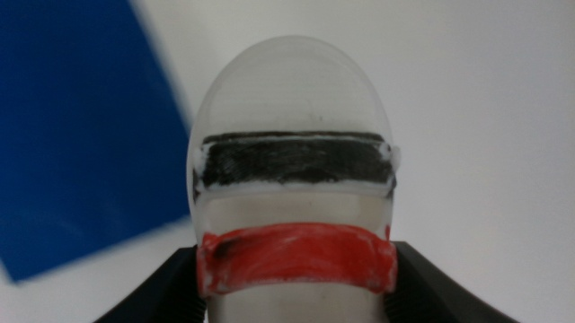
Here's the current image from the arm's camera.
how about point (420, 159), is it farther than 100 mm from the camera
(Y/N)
Y
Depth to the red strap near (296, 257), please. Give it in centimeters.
8.1 cm
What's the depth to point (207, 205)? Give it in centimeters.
9.0 cm
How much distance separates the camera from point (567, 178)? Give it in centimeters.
24.8 cm
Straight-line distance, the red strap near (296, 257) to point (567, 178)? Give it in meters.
0.239 m
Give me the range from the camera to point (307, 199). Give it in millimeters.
86 mm
